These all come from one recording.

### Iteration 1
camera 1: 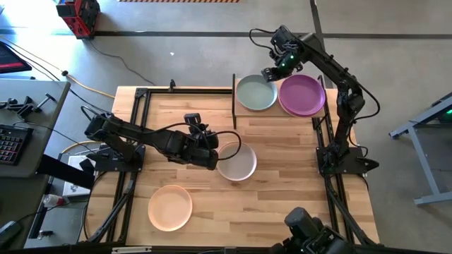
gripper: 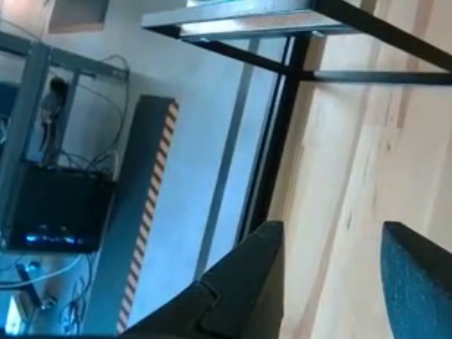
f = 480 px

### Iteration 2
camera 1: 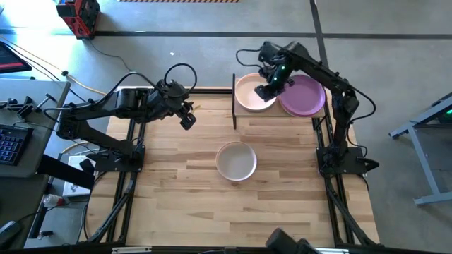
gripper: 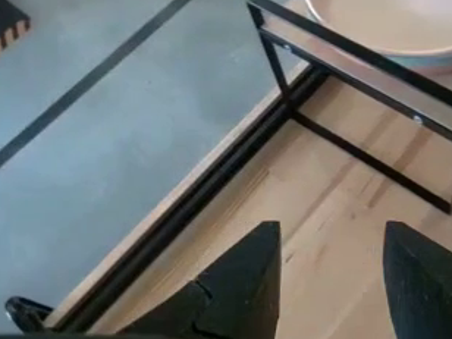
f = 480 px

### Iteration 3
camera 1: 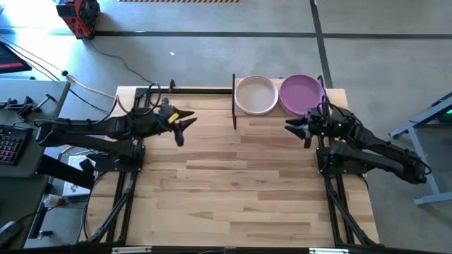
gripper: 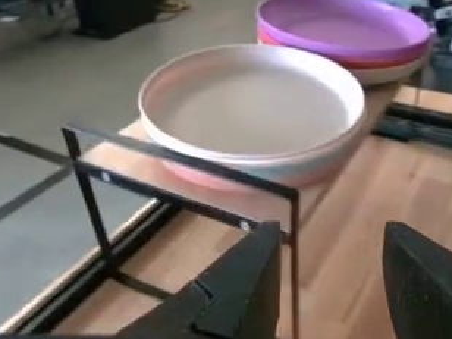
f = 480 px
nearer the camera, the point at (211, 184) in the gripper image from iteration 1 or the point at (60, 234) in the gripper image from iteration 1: The point at (211, 184) in the gripper image from iteration 1.
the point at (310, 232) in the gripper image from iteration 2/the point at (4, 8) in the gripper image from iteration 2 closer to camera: The point at (310, 232) in the gripper image from iteration 2.
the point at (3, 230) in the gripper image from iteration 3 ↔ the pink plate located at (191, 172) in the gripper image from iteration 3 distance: 1.8 m.
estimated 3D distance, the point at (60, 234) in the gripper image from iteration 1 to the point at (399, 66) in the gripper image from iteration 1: 2.8 m.
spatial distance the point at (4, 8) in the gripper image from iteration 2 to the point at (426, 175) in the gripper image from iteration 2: 2.5 m.
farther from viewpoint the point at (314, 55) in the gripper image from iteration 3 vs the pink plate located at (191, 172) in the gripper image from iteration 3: The point at (314, 55) in the gripper image from iteration 3.
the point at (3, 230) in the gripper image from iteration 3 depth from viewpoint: 2.0 m.
